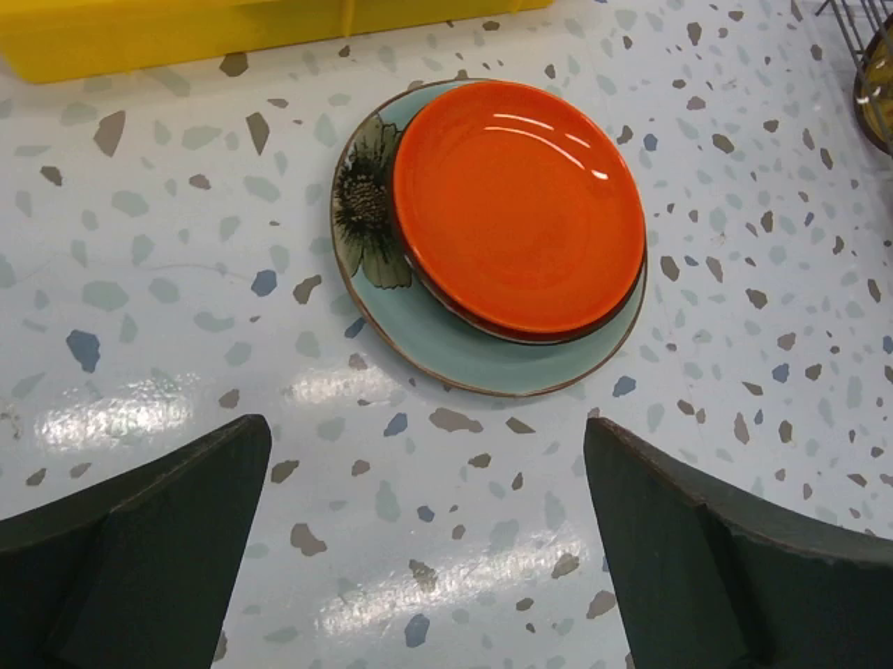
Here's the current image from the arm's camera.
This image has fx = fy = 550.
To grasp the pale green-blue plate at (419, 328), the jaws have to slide left.
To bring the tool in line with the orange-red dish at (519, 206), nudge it right.
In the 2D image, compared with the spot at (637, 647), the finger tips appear higher.
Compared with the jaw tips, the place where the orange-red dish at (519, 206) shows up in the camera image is higher.
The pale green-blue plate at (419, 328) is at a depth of 29.2 cm.
